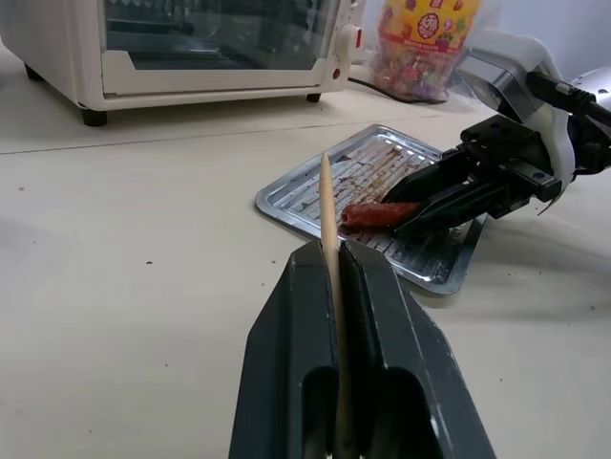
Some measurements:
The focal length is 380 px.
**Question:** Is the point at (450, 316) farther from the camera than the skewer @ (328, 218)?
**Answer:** yes

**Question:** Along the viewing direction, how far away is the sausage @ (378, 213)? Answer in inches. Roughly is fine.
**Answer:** 10

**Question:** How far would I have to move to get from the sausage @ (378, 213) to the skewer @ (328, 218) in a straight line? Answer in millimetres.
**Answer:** 143

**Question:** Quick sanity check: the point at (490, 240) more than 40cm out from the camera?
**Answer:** no

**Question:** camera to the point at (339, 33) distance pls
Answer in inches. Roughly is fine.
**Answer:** 17

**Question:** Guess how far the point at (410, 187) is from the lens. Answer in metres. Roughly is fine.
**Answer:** 0.27

